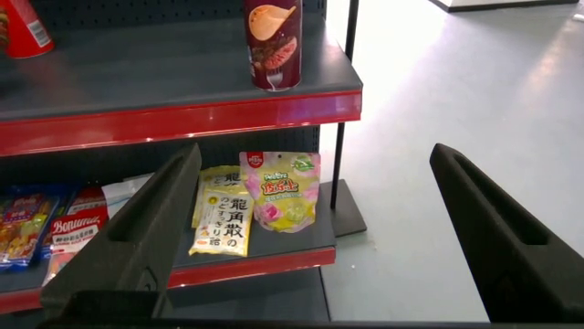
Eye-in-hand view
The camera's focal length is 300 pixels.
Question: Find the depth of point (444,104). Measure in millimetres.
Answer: The camera is 2051 mm from point (444,104).

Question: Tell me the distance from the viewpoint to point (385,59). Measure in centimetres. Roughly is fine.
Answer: It's 245 cm away.

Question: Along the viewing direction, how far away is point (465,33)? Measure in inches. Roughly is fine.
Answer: It's about 110 in away.

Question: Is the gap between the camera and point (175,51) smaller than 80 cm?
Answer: Yes.

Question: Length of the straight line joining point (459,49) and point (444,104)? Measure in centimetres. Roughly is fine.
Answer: roughly 88 cm

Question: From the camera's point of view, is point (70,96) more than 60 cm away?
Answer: No.

